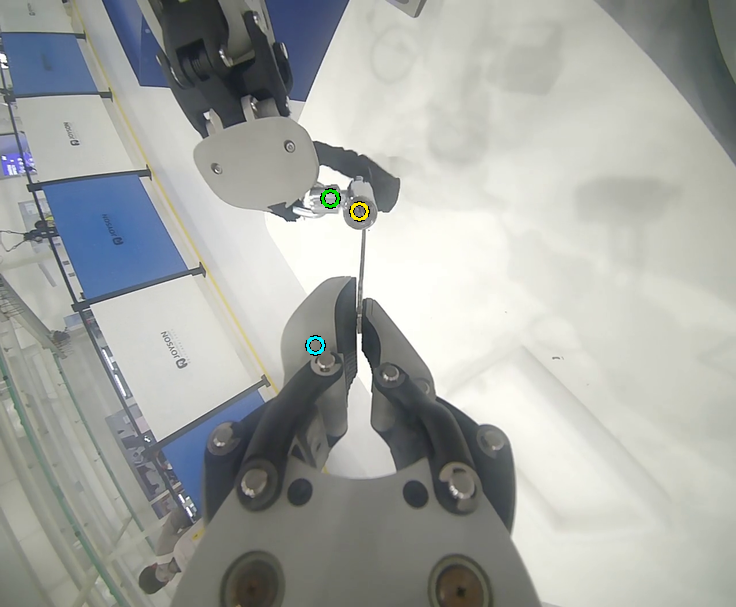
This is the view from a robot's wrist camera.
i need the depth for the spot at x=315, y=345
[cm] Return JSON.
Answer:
{"estimate_cm": 9.1}
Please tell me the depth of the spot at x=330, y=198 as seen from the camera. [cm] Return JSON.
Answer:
{"estimate_cm": 15.8}
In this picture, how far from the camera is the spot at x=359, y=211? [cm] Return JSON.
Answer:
{"estimate_cm": 15.0}
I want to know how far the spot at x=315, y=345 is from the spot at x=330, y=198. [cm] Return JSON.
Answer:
{"estimate_cm": 10.0}
